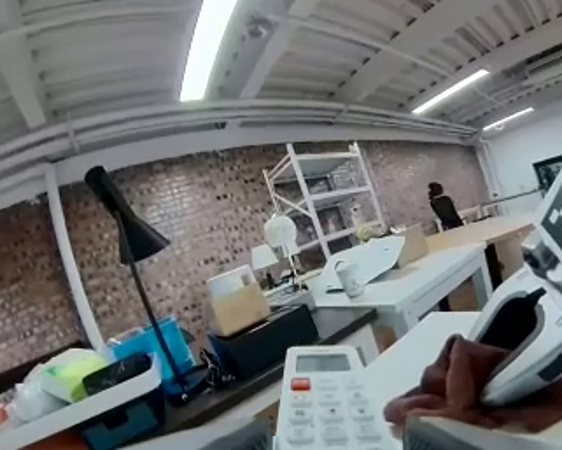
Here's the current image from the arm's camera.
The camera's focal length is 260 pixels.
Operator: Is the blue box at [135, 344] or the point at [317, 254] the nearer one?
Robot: the blue box at [135, 344]
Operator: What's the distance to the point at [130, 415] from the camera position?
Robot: approximately 0.37 m
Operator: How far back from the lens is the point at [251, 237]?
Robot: approximately 2.89 m
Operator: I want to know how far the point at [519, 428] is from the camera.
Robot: approximately 0.11 m
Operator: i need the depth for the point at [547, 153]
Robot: approximately 4.20 m
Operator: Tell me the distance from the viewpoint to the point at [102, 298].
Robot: approximately 2.14 m
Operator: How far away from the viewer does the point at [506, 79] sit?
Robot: approximately 3.80 m
